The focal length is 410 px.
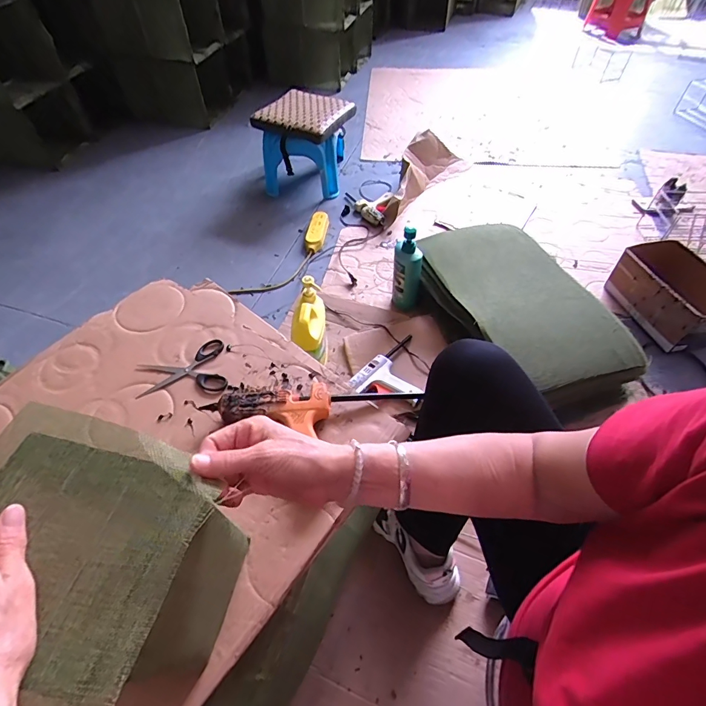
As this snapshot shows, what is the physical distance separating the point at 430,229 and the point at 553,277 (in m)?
0.486

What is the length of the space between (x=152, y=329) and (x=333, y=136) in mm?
1038

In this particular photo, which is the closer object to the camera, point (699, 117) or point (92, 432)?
point (92, 432)

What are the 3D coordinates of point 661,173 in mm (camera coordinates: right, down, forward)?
(1211, -705, 1611)

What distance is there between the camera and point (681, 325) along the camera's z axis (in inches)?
40.21

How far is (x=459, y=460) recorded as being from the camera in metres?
0.381

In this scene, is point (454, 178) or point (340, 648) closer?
point (340, 648)

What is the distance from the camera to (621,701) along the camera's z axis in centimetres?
24.3

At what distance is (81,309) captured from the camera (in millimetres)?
1223

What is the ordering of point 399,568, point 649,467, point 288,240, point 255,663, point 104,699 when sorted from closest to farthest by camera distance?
1. point 104,699
2. point 649,467
3. point 255,663
4. point 399,568
5. point 288,240

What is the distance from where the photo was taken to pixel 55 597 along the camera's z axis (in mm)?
268

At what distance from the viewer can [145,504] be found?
301 millimetres

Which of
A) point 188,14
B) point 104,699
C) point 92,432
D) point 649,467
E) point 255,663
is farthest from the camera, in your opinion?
point 188,14

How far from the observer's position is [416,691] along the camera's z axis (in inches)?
26.72

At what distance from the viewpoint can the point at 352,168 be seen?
1.697 m

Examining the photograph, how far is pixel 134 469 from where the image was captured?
1.033 feet

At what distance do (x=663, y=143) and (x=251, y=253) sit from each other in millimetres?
1796

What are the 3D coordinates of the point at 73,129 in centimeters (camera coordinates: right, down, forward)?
(-118.9, -95.0, 174.6)

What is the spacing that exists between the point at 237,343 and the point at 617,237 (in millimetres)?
1349

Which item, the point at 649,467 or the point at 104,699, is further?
the point at 649,467

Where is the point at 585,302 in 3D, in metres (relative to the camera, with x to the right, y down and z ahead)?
(0.577, -0.125, 1.018)

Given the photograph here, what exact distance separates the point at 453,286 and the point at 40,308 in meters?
1.210

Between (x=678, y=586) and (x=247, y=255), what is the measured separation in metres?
1.337
